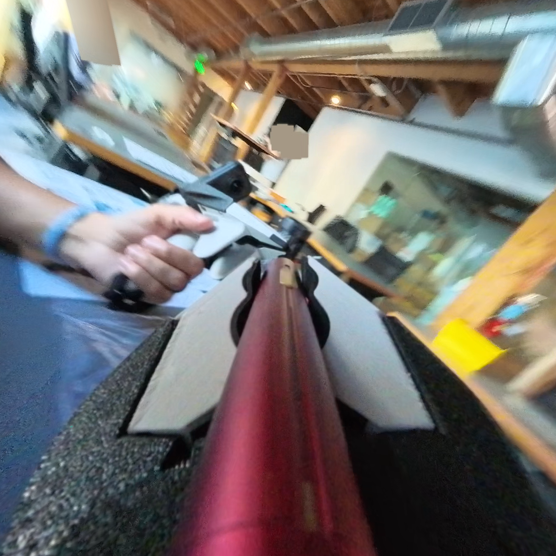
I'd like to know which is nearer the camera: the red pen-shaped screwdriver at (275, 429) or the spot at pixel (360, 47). red pen-shaped screwdriver at (275, 429)
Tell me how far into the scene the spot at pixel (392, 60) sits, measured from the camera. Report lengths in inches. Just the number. 149.4
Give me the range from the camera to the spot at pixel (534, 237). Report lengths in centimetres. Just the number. 212.1
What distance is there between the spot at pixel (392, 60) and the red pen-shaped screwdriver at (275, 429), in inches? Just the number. 193.0
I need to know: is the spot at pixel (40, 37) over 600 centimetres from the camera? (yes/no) No.
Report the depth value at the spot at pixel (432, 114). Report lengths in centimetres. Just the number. 487.7
